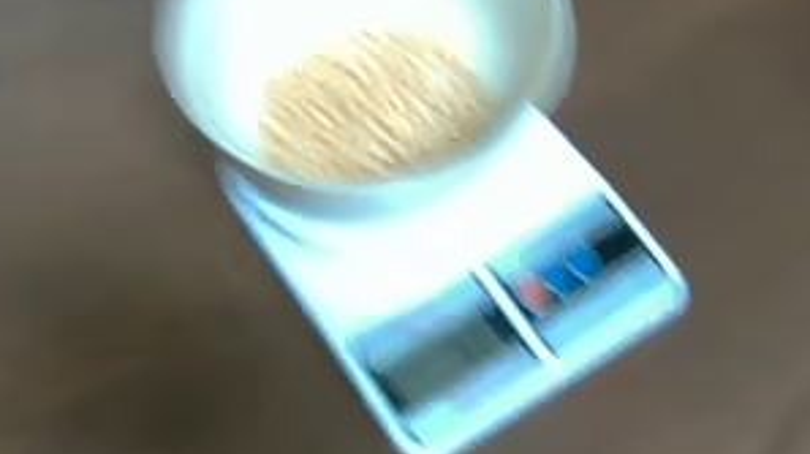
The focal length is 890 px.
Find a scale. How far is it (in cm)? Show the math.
Location: (474, 297)
Opposite edges: (318, 330), (580, 155)
Size in the image = sqrt((580 - 318)^2 + (330 - 155)^2) = 315 px
Real size ≈ 15.2 cm
Distance = focal length * real size / size in the image = 890 * 15.2 / 315 = 42.9 cm
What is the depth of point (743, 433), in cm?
38.0
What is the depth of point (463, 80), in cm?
42.7
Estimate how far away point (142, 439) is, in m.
0.407
